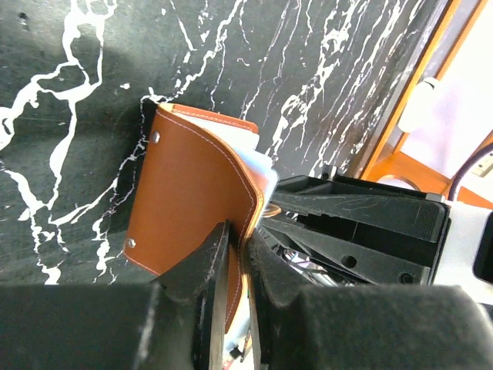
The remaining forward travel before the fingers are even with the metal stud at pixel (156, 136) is 0.040 m.
